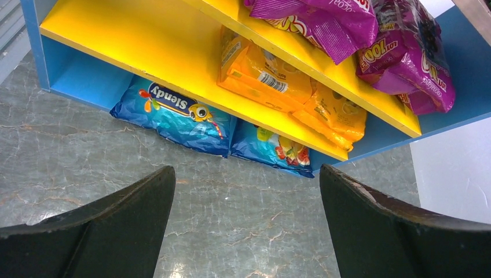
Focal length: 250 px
Prompt: Report the distance the blue bag at x=191, y=124 lies ahead of the fingertips along the gripper's heading. Tell me briefly.
Response: About 216 mm, forward only.

Prompt: L/R offset to the glossy purple grape-printed pouch at x=403, y=66 from the tips? Tell me briefly.
Response: Just about 168 mm right.

Prompt: am i left of the blue bag at x=191, y=124
Response: No.

Prompt: What's the distance from my viewpoint to the glossy purple grape-printed pouch at x=403, y=66? Tell me briefly.
Response: 266 mm or so.

